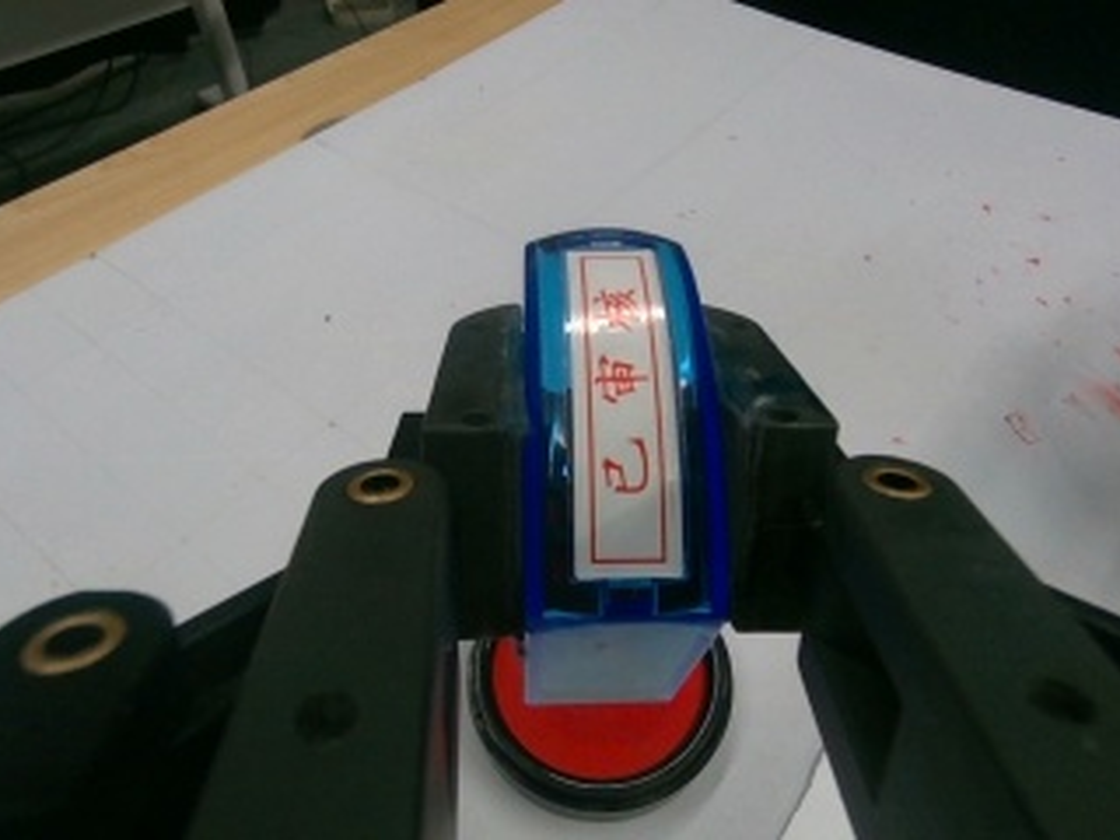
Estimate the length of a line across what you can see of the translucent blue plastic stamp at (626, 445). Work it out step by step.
Physical size ≈ 6.3 cm
Edges: (626, 232), (626, 698)
Size in pixels = 698 − 232 = 466 px
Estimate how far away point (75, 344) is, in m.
0.29
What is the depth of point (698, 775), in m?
0.19
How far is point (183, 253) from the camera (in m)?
0.32
